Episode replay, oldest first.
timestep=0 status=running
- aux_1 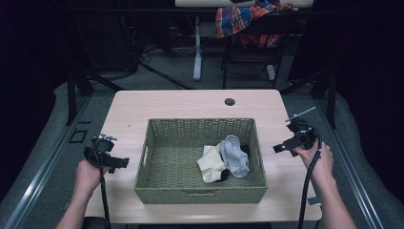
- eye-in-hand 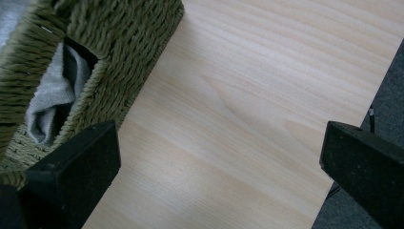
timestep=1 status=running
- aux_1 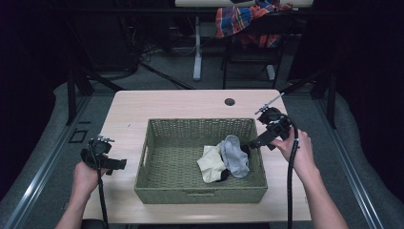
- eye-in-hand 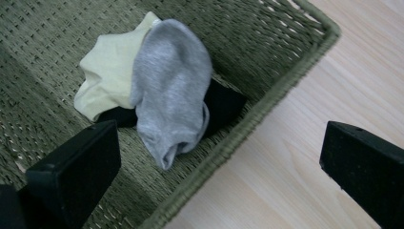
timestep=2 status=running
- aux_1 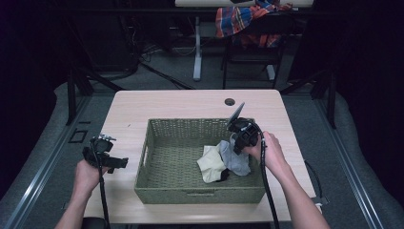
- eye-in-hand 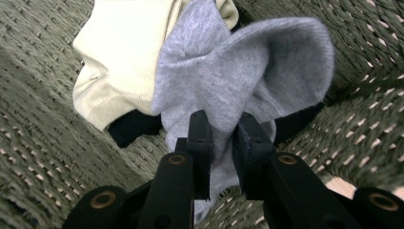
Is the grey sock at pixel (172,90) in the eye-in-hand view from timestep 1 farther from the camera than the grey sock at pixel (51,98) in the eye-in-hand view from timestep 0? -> Yes.
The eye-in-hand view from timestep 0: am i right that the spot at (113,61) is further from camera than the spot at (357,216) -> No.
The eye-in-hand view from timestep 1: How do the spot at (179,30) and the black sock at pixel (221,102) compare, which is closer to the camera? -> The spot at (179,30).
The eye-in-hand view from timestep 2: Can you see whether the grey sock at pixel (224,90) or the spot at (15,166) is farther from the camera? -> The spot at (15,166).
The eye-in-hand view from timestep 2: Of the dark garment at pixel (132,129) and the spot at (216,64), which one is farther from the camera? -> The dark garment at pixel (132,129).
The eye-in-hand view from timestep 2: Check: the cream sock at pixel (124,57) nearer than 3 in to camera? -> No.
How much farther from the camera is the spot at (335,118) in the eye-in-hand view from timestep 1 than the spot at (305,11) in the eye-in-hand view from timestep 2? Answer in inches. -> 3.3 in.
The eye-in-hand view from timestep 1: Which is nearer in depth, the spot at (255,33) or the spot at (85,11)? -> The spot at (255,33).
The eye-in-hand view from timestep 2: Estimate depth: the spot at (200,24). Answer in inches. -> 3.3 in.
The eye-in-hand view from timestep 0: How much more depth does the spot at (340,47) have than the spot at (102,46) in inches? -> 2.5 in.
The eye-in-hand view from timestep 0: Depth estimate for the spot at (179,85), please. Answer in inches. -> 8.0 in.
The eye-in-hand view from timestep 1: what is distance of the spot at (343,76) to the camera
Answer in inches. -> 10.2 in.
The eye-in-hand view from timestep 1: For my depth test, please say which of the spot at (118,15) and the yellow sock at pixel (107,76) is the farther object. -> The spot at (118,15).
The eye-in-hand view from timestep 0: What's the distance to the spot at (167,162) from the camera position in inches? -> 7.7 in.
